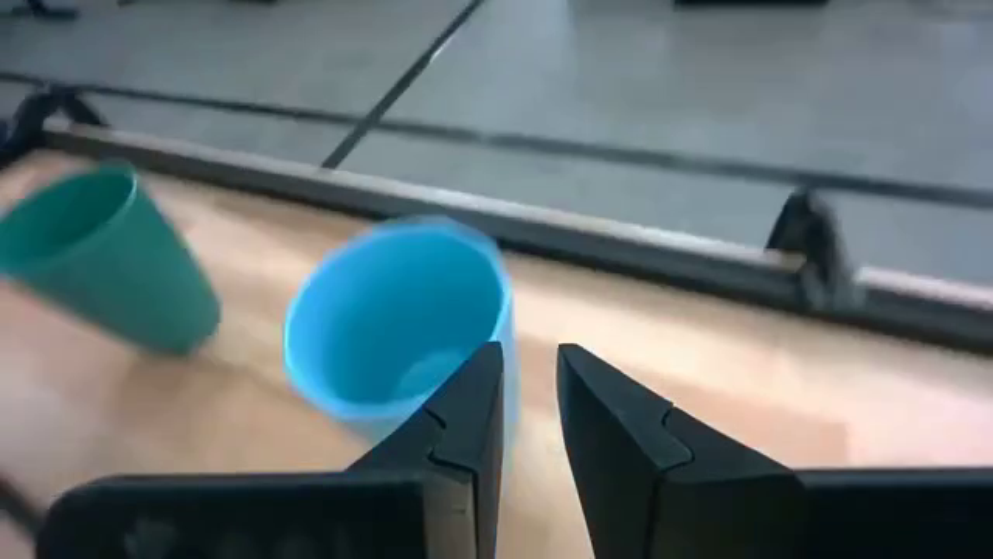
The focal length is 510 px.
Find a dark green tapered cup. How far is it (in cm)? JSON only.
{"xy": [95, 249], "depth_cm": 24.1}
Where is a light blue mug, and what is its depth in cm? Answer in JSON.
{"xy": [401, 305], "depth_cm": 24.1}
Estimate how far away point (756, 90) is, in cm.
172.3
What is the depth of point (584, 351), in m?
0.10
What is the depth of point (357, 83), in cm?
224.4
